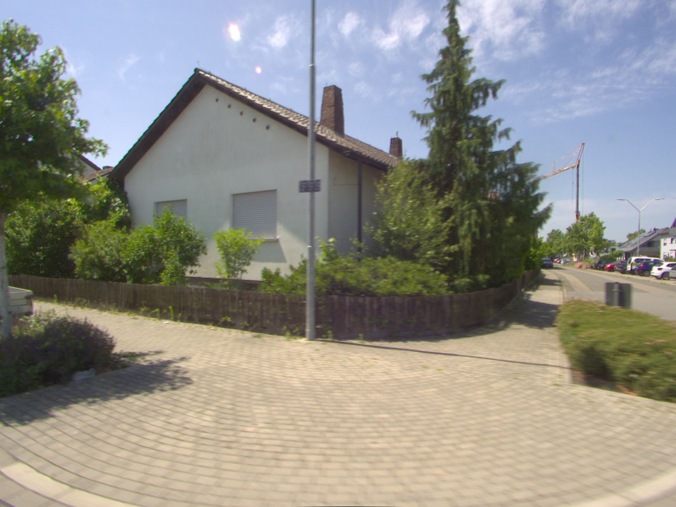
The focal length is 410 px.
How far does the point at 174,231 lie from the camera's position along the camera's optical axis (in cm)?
1173

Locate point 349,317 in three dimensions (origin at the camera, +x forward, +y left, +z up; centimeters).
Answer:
(729, -21, -108)

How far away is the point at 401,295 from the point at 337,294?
1304 mm

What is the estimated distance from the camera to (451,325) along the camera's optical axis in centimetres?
772

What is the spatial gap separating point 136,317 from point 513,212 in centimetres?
985

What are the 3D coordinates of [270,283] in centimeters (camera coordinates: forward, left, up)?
(882, 143, -62)

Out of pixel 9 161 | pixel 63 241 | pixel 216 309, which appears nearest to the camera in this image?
pixel 9 161

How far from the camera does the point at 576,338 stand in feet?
19.4

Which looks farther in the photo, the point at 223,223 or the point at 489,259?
the point at 223,223

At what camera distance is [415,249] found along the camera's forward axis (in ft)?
33.2

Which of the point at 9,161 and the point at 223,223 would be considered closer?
the point at 9,161

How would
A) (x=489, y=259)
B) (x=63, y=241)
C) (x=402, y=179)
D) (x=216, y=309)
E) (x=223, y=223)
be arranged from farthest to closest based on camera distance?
1. (x=63, y=241)
2. (x=223, y=223)
3. (x=489, y=259)
4. (x=402, y=179)
5. (x=216, y=309)

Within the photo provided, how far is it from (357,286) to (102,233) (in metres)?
9.84

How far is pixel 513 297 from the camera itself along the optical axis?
1328cm

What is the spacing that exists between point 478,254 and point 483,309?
85.3 inches

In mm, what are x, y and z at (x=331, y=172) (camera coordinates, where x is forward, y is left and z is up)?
(10604, 165, 1988)

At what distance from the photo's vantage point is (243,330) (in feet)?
26.6

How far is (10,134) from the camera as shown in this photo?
5.61 meters

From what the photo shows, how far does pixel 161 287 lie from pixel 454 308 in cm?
657

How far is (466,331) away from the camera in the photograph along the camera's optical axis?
8.04 metres

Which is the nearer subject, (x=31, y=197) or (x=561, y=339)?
(x=31, y=197)

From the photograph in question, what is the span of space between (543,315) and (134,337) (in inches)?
394

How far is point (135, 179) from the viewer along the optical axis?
15.6 metres
